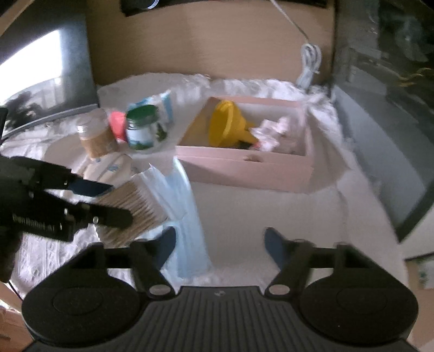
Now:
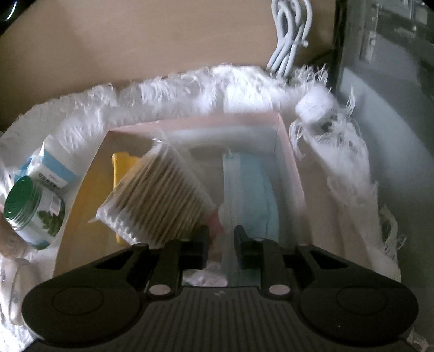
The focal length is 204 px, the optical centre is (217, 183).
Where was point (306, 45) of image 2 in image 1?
[317, 73]
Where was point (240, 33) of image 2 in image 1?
[284, 63]
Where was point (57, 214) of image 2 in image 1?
[165, 131]
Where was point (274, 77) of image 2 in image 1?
[299, 88]
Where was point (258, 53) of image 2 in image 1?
[292, 75]
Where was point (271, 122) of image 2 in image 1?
[297, 107]
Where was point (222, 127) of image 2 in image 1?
[270, 106]
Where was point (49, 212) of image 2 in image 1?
[162, 127]
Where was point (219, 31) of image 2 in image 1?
[273, 60]
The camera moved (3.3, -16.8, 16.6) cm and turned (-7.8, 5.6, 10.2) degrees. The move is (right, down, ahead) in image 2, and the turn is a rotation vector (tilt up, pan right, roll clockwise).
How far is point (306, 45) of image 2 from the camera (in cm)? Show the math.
Same point in image 1: (317, 73)
Lens distortion: too large to triangulate
Estimated depth ~ 18.2 cm
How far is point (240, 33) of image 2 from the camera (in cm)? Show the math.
Same point in image 1: (284, 63)
Lens distortion: too large to triangulate
Estimated depth ~ 20.6 cm
